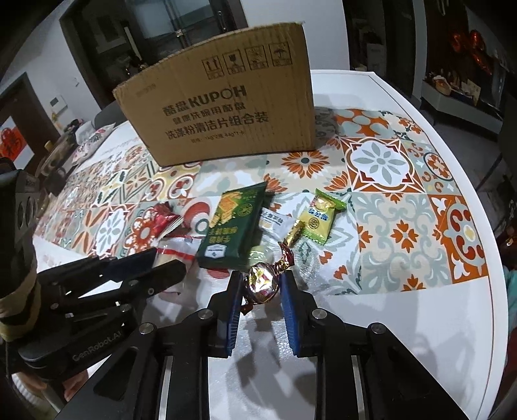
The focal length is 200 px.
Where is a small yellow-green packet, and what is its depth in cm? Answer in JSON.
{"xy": [318, 217], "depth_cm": 16.2}
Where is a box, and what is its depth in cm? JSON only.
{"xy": [234, 94], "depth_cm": 16.8}
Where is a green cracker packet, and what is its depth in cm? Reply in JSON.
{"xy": [225, 247], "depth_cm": 15.3}
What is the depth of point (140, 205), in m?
0.244
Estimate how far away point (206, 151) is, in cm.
24.3
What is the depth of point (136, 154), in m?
0.358
